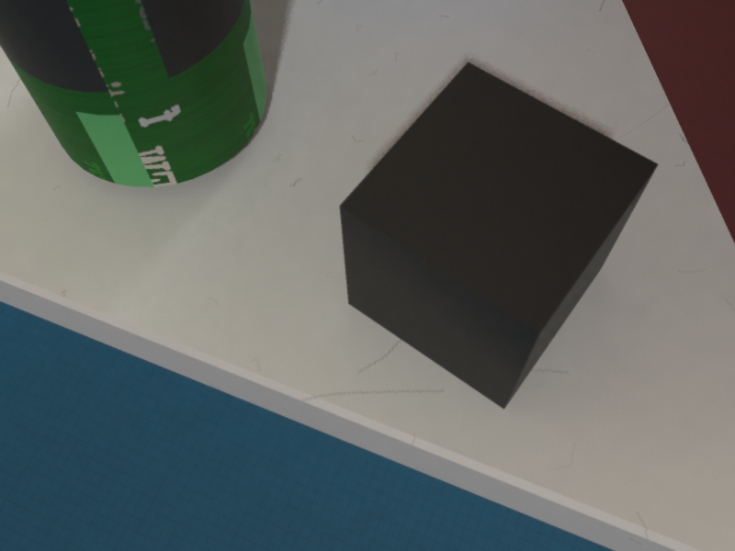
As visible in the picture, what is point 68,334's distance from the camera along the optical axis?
1260 millimetres

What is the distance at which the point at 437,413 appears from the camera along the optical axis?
0.705 feet

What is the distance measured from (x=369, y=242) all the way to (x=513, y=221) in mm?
34

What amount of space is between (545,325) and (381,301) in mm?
57

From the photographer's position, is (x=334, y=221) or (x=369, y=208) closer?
(x=369, y=208)

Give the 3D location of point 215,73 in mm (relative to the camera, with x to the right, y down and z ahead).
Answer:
(-43, -57, 216)

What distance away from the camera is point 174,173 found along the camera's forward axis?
239mm

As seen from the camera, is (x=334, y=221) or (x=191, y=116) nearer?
(x=191, y=116)

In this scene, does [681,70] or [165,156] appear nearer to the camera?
[165,156]

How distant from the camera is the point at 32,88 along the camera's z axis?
215 millimetres

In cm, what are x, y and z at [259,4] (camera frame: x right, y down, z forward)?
(-4.0, -10.1, 28.7)

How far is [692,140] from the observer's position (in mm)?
252

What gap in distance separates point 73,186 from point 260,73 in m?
0.071

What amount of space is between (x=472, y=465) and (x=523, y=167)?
0.267ft

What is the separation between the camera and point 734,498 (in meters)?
0.203

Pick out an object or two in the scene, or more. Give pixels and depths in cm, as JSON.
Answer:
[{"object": "cube", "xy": [486, 229], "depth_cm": 17.8}]

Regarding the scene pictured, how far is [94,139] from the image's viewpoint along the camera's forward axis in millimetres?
224

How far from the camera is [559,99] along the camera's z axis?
26.4cm
